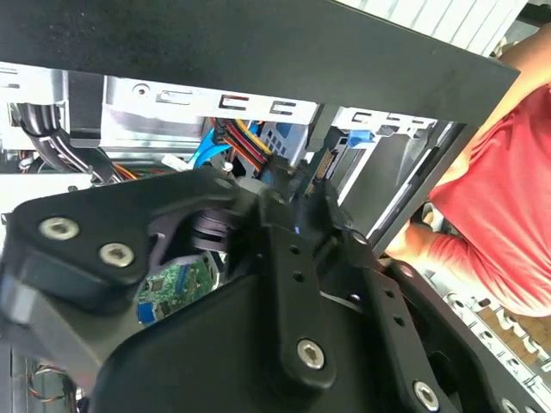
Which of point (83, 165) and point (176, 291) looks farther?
point (176, 291)

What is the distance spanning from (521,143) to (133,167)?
0.74 metres

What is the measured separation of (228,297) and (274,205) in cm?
4.7

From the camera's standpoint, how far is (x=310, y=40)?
0.12 m

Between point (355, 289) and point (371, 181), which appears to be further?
point (371, 181)

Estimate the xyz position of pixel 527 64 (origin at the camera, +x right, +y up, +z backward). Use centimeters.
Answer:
(38.4, 21.3, -51.1)

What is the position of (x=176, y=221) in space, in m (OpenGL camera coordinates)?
(-0.026, -0.005, -0.093)

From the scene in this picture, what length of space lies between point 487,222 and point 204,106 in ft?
2.65

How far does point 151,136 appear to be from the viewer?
30.8 cm

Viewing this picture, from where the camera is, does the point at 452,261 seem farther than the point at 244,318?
Yes

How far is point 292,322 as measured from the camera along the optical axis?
6.8 cm

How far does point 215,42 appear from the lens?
0.339 ft

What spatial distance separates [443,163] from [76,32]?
0.707ft

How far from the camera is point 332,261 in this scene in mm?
120

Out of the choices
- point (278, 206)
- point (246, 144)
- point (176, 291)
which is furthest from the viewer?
point (176, 291)

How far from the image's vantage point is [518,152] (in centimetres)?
69.2

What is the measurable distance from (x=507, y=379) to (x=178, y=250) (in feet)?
0.30

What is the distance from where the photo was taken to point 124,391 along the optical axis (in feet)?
0.17

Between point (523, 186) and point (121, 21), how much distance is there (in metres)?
0.81

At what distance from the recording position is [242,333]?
6.9 centimetres

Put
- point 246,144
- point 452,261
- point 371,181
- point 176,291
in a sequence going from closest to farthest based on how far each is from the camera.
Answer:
point 246,144 < point 371,181 < point 176,291 < point 452,261

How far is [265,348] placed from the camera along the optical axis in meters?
0.07

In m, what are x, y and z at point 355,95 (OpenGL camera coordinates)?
(0.035, 0.047, -0.146)
